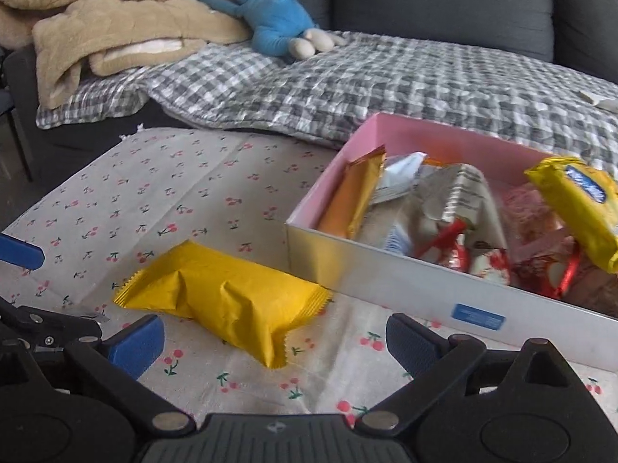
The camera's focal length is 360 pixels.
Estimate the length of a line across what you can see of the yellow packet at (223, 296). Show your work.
Actual size ≈ 9.9 cm
Edge pixels: (148, 265), (297, 327)
Size in the image = √((297 - 148)² + (327 - 265)²) = 161 px
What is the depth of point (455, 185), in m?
0.21
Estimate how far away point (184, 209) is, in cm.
32.6
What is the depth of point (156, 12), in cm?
62.8
